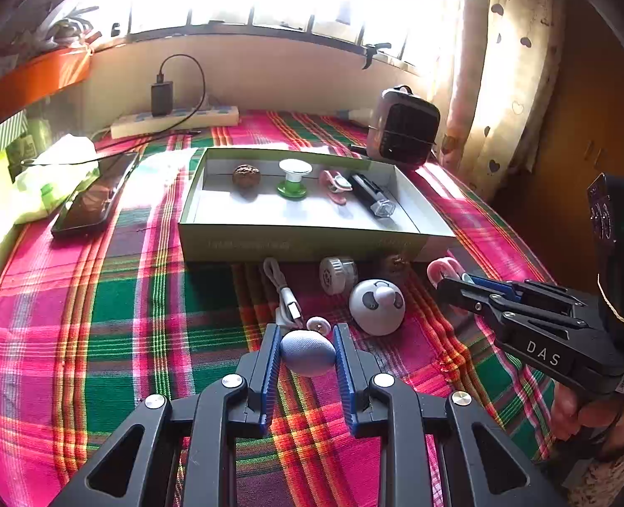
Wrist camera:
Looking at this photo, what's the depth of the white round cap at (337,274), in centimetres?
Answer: Roughly 17.3 centimetres from the viewpoint.
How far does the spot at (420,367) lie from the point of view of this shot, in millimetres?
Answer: Somewhere near 157 millimetres.
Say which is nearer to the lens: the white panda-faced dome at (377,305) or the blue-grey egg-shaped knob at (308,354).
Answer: The blue-grey egg-shaped knob sits closer.
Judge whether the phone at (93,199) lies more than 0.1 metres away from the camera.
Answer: yes
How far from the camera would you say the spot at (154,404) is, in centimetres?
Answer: Its depth is about 5.7 centimetres.
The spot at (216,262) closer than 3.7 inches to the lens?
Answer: no
